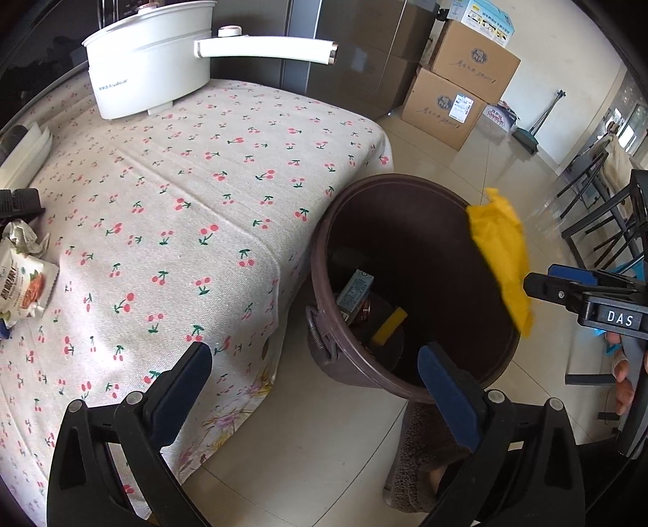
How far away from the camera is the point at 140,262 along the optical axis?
0.146m

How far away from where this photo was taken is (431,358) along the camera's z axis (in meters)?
0.091

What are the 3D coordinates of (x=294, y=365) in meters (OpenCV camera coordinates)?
(-0.041, 0.169, 0.434)

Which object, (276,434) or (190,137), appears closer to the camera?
(190,137)

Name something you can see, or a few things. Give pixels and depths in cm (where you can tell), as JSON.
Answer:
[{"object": "small carton", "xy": [357, 288], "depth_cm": 41.8}, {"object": "white pot", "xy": [150, 69]}, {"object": "printed snack packet", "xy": [24, 284]}, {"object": "table", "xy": [211, 170], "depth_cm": 20.1}, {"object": "brown bin", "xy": [324, 264], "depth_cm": 20.4}, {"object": "crumpled wrapper", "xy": [22, 235]}]

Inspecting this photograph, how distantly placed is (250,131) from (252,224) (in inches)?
5.84

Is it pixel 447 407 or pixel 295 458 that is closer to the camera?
pixel 447 407

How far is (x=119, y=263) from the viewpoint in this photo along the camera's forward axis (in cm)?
14.3

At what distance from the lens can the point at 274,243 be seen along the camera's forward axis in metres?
0.171

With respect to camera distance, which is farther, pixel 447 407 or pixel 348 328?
pixel 348 328

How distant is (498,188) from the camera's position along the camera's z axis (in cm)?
93.2

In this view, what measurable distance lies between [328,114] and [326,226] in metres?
0.188

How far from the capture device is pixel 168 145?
0.718 feet

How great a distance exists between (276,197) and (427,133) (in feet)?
3.818

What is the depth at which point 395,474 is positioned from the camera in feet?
1.081

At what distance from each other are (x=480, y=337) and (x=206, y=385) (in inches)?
12.51

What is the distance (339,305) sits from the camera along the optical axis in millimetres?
395

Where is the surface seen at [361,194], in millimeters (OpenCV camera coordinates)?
(49, -87, 262)
